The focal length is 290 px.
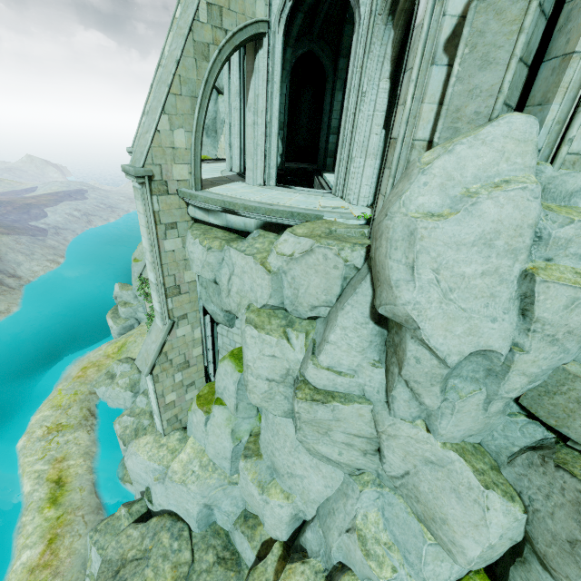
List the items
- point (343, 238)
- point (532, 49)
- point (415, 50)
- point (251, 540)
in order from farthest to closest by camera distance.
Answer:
1. point (251, 540)
2. point (343, 238)
3. point (415, 50)
4. point (532, 49)

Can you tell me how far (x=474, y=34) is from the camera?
11.5ft

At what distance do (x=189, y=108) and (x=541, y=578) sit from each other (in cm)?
1162

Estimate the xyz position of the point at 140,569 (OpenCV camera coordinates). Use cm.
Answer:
(-459, 854, 888)

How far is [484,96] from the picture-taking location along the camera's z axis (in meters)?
3.59

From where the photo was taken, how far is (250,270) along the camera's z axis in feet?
22.2

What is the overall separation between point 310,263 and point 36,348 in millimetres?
33126

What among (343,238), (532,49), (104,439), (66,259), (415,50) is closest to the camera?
(532,49)

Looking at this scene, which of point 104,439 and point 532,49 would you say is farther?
point 104,439

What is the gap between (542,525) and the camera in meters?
3.87

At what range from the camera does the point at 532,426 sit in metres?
4.19

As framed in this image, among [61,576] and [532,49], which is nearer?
[532,49]

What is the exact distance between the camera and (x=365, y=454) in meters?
6.13

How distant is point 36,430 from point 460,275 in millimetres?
23279

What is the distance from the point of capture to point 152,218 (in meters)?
8.20

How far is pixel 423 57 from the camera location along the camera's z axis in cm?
422

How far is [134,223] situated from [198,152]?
57.1 metres

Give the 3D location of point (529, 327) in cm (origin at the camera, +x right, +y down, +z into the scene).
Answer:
(280, 43, 339)

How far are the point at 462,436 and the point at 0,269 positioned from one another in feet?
143

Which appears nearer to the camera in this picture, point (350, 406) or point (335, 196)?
point (350, 406)

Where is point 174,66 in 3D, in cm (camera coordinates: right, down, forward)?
(-288, -556, 722)

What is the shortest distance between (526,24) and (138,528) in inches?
596

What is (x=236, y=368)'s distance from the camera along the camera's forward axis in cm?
884
